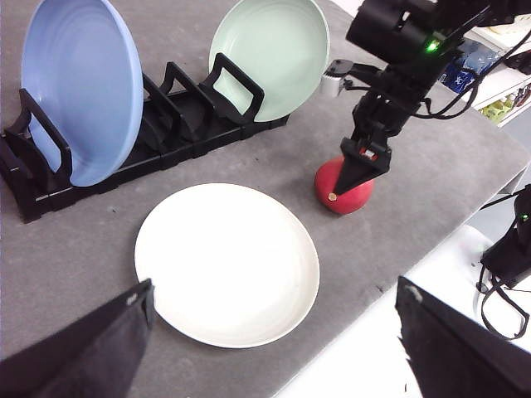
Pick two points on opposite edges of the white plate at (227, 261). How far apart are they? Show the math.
True span ~ 20.1 cm
Opposite edges: (186, 188), (271, 341)
Span in the image = sqrt((271 - 186)**2 + (341 - 188)**2) = 175 px
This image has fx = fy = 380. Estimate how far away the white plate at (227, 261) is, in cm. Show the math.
Depth = focal length * true span / span in the image = 380 * 20.1 / 175 = 43.6 cm
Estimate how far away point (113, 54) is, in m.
0.38
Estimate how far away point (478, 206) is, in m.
0.66
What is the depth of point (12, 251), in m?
0.37
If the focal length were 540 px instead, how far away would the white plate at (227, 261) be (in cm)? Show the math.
Depth = focal length * true span / span in the image = 540 * 20.1 / 175 = 62.0 cm
